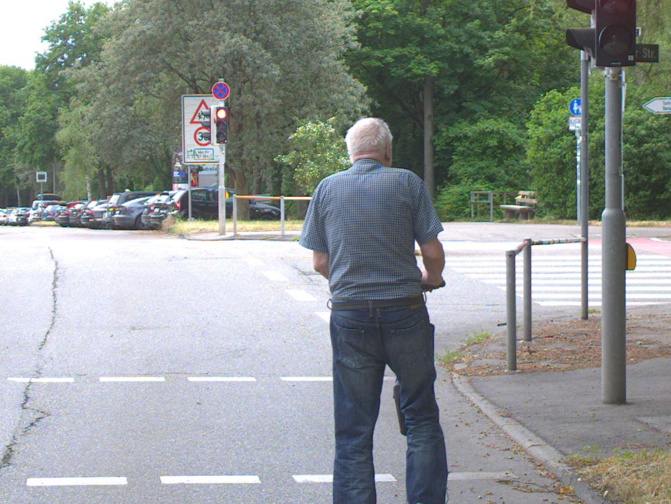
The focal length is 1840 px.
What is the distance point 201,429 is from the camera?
11.9 meters

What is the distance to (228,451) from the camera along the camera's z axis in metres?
10.8

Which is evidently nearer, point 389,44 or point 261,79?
point 261,79

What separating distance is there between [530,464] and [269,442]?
1.78m

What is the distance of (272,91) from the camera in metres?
50.9

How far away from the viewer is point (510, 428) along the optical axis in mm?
11805

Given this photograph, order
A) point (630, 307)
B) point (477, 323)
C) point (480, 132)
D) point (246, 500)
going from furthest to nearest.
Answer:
point (480, 132), point (630, 307), point (477, 323), point (246, 500)

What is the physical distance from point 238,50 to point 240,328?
31.7m

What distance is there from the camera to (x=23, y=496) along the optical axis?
30.3 feet

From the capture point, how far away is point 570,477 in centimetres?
970

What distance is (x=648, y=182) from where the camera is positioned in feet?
145

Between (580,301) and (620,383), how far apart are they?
29.4 feet

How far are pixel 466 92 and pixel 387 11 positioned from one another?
5505 mm

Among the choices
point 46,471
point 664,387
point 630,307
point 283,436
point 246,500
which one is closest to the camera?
point 246,500

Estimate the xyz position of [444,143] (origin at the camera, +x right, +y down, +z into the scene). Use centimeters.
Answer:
(372, -366, 6266)

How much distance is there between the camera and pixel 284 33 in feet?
167

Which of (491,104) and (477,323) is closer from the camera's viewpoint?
(477,323)

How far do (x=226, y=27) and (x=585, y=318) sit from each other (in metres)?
32.0

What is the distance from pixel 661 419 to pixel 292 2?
41.0 m

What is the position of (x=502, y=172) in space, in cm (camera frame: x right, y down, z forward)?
(544, -257, 6002)

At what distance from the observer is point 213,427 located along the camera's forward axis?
1178 cm

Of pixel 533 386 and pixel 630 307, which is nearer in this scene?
pixel 533 386

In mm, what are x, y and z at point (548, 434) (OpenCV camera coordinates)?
(1314, 1114, 11388)
